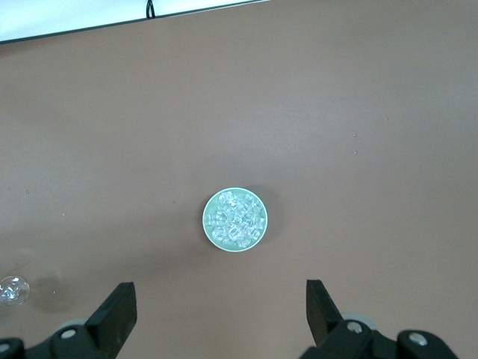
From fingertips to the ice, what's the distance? My estimate: 44.4 centimetres.
